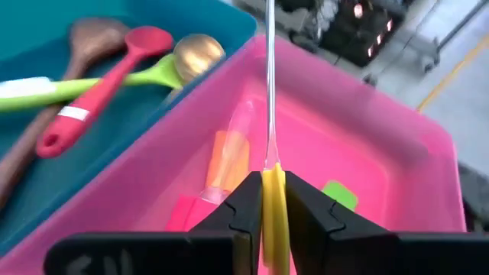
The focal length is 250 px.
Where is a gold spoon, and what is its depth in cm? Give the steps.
Pixel: (197, 52)
Opposite edges: (175, 67), (216, 40)
Size in pixels = sqrt((216 - 175)^2 + (67 - 40)^2) = 49 px
Physical size ≈ 5.0 cm
Distance = focal length * physical size / size in pixels = 250 * 5.0 / 49 = 25.5 cm
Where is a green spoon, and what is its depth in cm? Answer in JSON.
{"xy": [67, 90], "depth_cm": 19.1}
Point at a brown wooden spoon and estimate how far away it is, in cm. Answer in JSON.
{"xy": [86, 44], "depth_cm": 23.2}
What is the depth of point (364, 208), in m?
0.221
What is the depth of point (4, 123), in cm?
18.4
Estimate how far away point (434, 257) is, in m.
0.035
